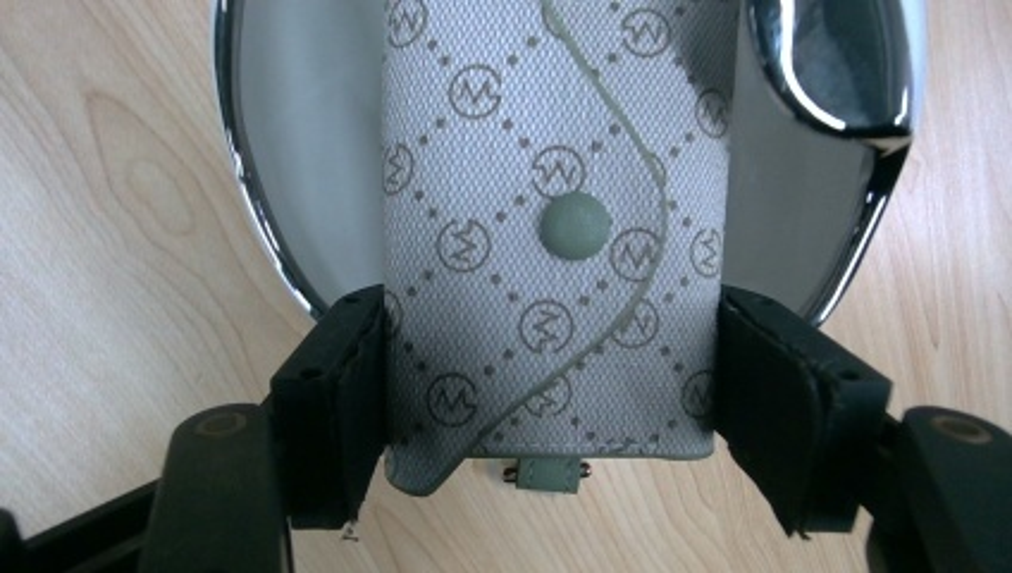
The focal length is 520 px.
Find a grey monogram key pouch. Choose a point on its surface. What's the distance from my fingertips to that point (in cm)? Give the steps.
Where the fingertips would meet: at (546, 316), depth: about 11.2 cm
Grey monogram key pouch: at (554, 225), depth: about 7.8 cm
Forward = object depth - fingertip depth = 7.8 - 11.2 = -3.4 cm
Right of the fingertips: about -0.1 cm
Down from the fingertips: about -1.6 cm
Distance = sqrt(forward^2 + right^2 + down^2) = sqrt((-3.4)^2 + (-0.1)^2 + (-1.6)^2) = 3.8 cm
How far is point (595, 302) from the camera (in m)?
0.080
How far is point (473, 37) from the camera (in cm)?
7.5
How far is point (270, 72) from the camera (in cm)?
10.0
